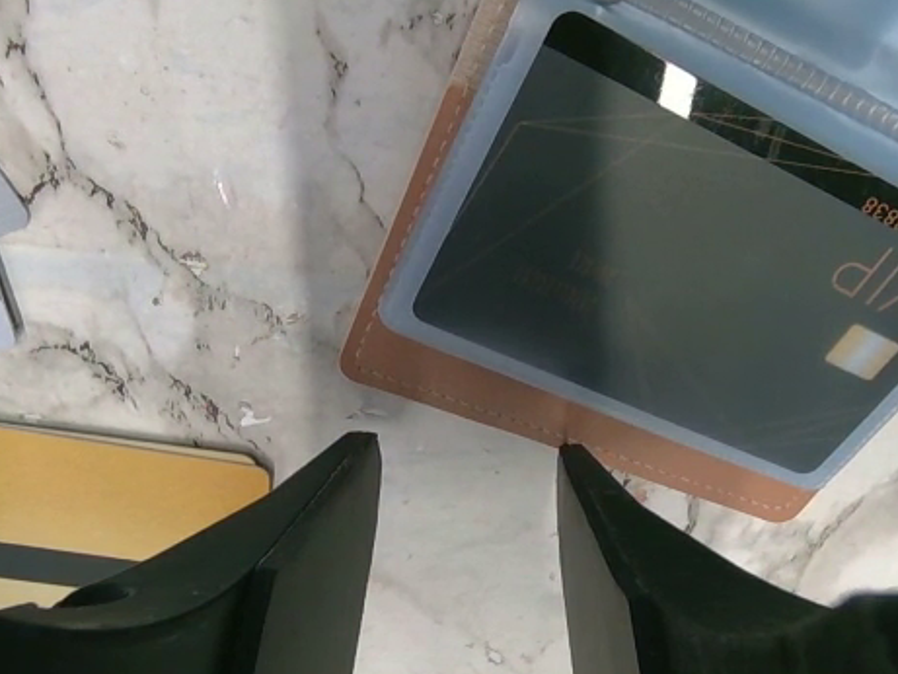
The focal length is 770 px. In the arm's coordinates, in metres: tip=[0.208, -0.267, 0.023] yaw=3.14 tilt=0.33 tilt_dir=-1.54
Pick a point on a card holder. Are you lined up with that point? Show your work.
Card holder: pixel (711, 211)
Going straight down, the gripper lands at: (464, 429)
Gap right in the image ≈ 0.041 m
Gap up in the image ≈ 0.052 m
Image right, in the arm's axes = (cos(yaw), sin(yaw)) = (cos(3.14), sin(3.14)) = (-1.000, 0.002)
Image up, in the arm's axes = (-sin(yaw), cos(yaw)) = (-0.002, -1.000)
Move = gap right × image right + gap up × image up = 0.041 × (-1.000, 0.002) + 0.052 × (-0.002, -1.000) = (-0.041, -0.052) m
Goal = tip + move = (0.208, -0.267) + (-0.041, -0.052) = (0.167, -0.319) m
Distance to move = √((-0.041)² + (-0.052)²) = 0.066 m
Lined up (within 0.02 m)? 0.066 ≥ 0.02, so no
